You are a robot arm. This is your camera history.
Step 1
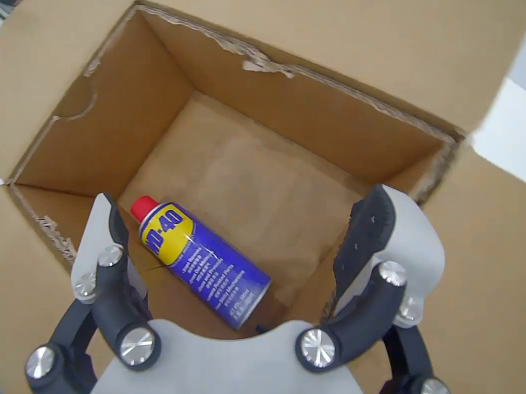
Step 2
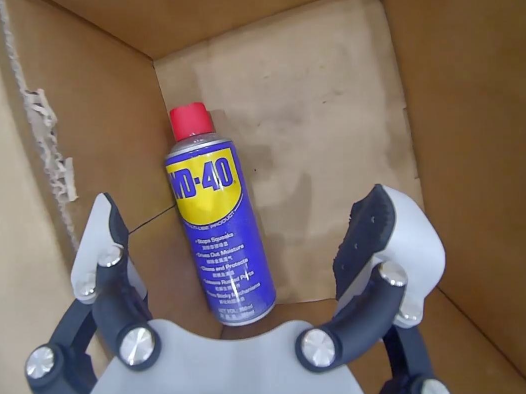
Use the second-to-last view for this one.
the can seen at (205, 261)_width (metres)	0.063
